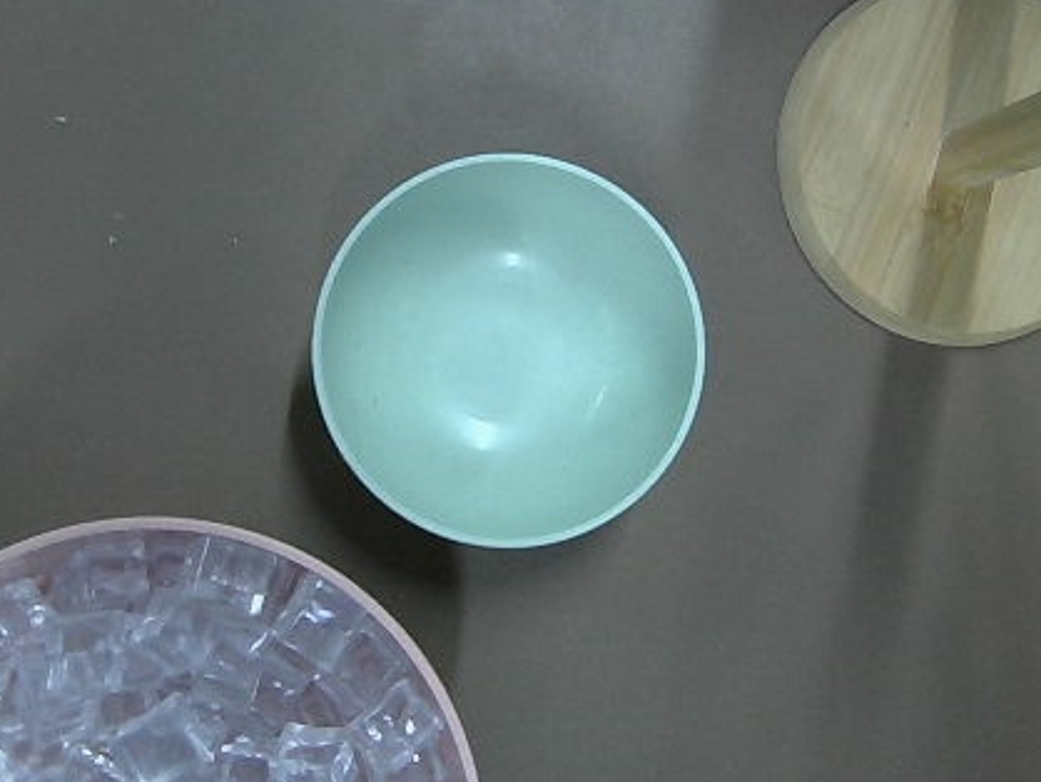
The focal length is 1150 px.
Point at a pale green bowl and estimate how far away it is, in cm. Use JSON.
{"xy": [506, 349], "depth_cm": 43.9}
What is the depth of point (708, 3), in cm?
46.5
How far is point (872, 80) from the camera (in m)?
0.46
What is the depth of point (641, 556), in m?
0.45
